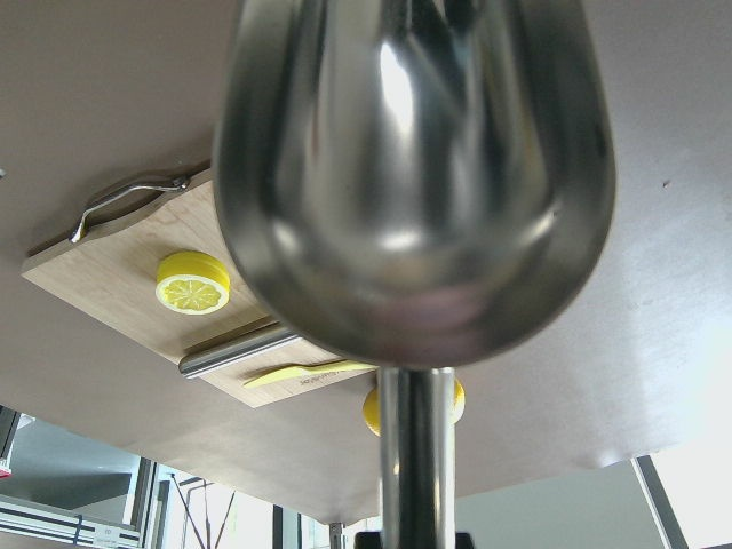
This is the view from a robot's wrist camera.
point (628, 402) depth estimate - 32.4 in
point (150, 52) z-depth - 12.6 in
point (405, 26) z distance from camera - 4.1 in
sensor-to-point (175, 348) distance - 21.6 in
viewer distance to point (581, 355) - 26.9 in
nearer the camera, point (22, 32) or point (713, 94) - point (22, 32)
